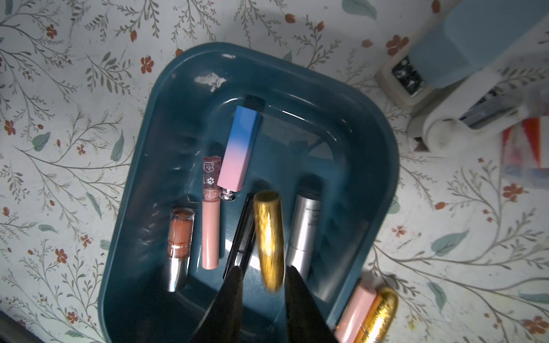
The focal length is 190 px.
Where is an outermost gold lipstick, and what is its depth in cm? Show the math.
Pixel: (269, 244)
Endpoints: (257, 242), (283, 240)
Span in pixels = sqrt((283 - 257)^2 + (242 - 240)^2) = 26 px
True span ≈ 2.0 cm
Distance from the camera = focal length * true span / span in pixels = 190 * 2.0 / 26 = 14.6 cm
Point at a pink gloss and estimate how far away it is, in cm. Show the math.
Pixel: (212, 161)
Endpoints: (209, 269), (212, 156)
Span in pixels = sqrt((212 - 209)^2 + (269 - 156)^2) = 113 px
True span ≈ 10.2 cm
Distance from the camera = focal length * true span / span in pixels = 190 * 10.2 / 113 = 17.2 cm
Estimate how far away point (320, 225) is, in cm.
17.9
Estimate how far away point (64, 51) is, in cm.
21.7
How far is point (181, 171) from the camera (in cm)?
18.2
